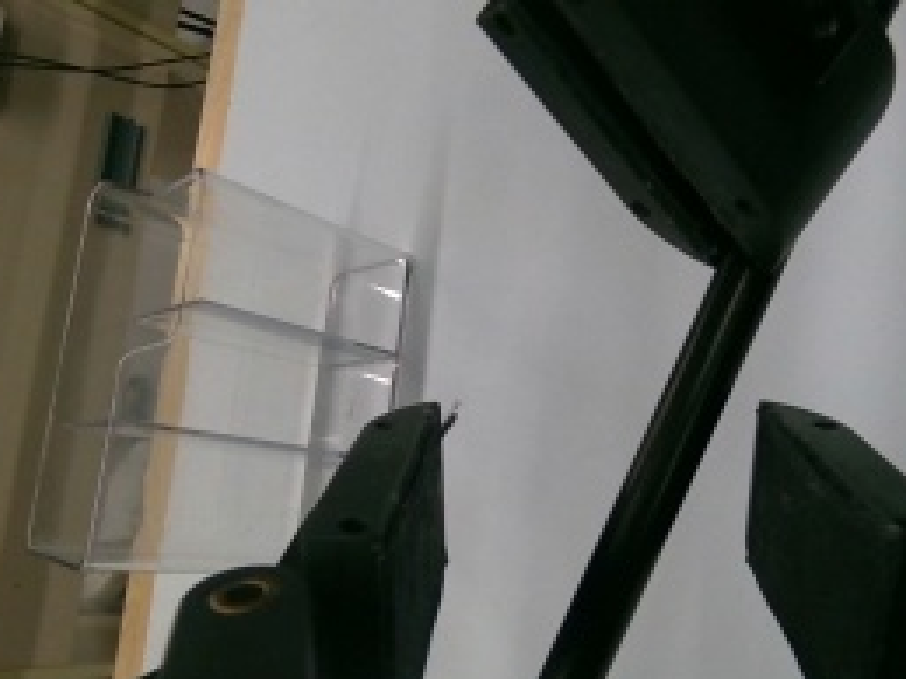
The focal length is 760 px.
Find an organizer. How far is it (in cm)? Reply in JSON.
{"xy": [236, 306], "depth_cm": 24.6}
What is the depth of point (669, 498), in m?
0.093
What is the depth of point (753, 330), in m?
0.093
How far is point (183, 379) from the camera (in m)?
0.233
